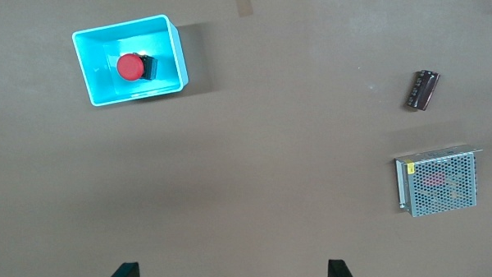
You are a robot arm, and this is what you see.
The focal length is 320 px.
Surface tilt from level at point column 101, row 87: 85°
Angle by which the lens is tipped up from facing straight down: 13°
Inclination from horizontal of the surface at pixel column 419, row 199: 3°
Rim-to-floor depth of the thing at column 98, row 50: 6.7 cm
